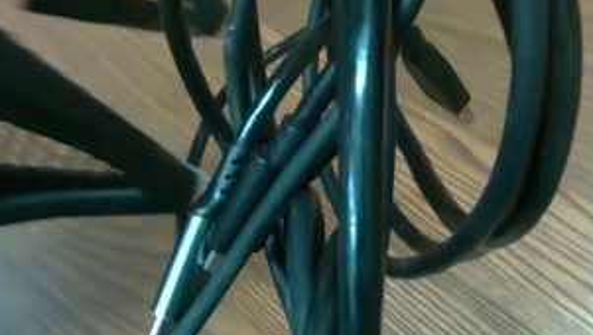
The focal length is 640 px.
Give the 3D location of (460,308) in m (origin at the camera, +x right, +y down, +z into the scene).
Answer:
(0.084, 0.072, 0.322)

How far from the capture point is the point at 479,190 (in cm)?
35.0

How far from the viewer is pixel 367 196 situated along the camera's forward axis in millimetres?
77

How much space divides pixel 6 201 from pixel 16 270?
0.307 meters

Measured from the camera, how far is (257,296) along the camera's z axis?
1.214 ft

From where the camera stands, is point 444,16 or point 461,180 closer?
point 461,180

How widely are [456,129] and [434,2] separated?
4.24 inches

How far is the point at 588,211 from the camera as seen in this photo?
1.051 feet

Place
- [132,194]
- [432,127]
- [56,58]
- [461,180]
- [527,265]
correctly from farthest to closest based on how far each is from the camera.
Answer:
1. [56,58]
2. [432,127]
3. [461,180]
4. [527,265]
5. [132,194]

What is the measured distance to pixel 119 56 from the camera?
530 mm

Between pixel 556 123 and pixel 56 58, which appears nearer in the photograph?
pixel 556 123

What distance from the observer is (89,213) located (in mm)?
180

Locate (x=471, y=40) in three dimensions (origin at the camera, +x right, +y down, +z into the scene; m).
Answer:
(0.115, -0.083, 0.405)

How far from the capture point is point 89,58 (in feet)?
1.783

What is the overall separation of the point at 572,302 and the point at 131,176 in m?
0.228

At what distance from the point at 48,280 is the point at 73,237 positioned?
3.2 cm

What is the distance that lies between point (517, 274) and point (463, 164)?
7.3cm

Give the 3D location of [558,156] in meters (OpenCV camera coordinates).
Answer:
(0.036, -0.001, 0.084)

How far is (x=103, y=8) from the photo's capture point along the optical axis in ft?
0.826

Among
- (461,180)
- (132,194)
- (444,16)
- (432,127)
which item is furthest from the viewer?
(444,16)

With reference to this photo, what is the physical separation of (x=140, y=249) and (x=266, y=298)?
0.100 m

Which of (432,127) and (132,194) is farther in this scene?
(432,127)

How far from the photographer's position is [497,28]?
40.1 centimetres
